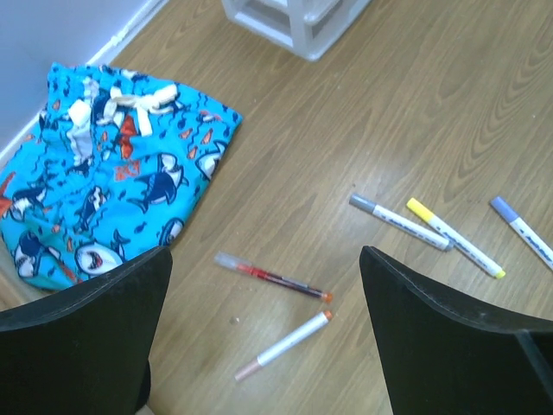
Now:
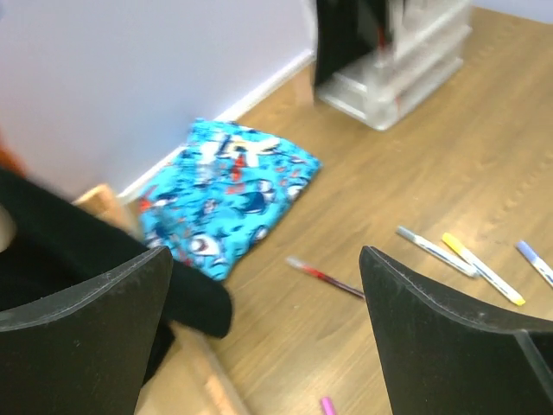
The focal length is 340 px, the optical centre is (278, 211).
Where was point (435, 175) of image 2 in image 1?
[388, 118]
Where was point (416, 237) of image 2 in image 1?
[375, 207]
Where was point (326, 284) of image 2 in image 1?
[270, 285]
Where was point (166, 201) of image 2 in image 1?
[29, 201]
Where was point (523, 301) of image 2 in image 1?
[503, 273]
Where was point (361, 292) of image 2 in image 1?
[318, 290]
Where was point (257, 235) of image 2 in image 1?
[170, 233]
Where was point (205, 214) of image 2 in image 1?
[90, 213]
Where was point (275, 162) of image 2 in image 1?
[176, 124]
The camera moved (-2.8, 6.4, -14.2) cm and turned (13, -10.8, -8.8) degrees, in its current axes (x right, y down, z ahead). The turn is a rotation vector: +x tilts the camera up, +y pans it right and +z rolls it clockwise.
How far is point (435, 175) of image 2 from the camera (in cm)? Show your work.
Match in image 1: (388, 118)
Lens distortion: small
Without the rotation = (388, 118) rotated by (-13, 10.8, 8.8) degrees = (468, 217)
Shift in y = 217 − 175 = 42 px
Pixels from centre = 217 − 211 = 6 px
Depth = (focal length × move down − pixels from centre × move ahead) ÷ shift = (340 × 6.4 − 6 × (-14.2)) ÷ 42 = (2176 − (-85.2)) ÷ 42 = 2261.2 ÷ 42 = 53.8 cm
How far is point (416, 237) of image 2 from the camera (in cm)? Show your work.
Match in image 1: (375, 207)
Lens distortion: small
Without the rotation = (375, 207) rotated by (-13, 10.8, 8.8) degrees = (446, 310)
Shift in y = 310 − 237 = 73 px
Pixels from centre = 310 − 211 = 99 px
Depth = (focal length × move down − pixels from centre × move ahead) ÷ shift = (340 × 6.4 − 99 × (-14.2)) ÷ 73 = (2176 − (-1405.8)) ÷ 73 = 3581.8 ÷ 73 = 49.1 cm
